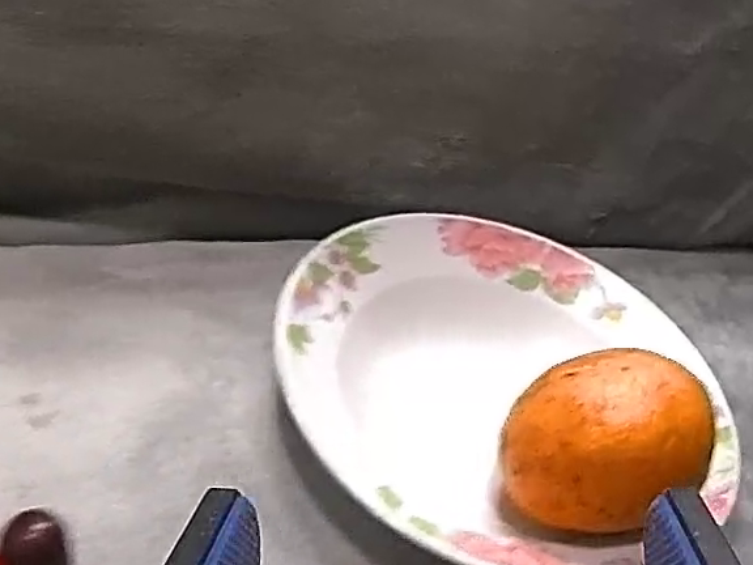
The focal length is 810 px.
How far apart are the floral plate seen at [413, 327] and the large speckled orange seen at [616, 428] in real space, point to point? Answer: 4.5 inches.
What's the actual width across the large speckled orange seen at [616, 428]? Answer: 2.6 inches.
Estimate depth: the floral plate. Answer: 12.6 inches.
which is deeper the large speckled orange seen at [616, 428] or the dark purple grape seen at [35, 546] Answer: The large speckled orange.
